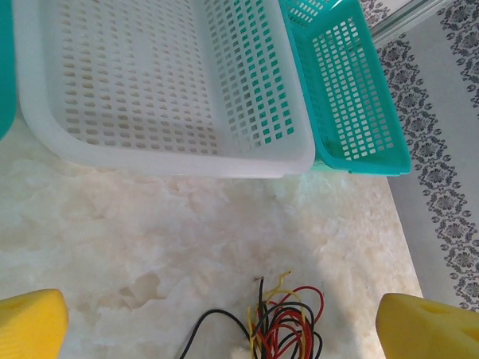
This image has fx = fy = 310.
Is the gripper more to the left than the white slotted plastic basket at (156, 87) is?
no

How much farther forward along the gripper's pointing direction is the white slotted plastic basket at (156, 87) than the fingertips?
Estimated 293mm.

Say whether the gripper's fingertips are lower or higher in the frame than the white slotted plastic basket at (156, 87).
The gripper's fingertips are lower in the frame.

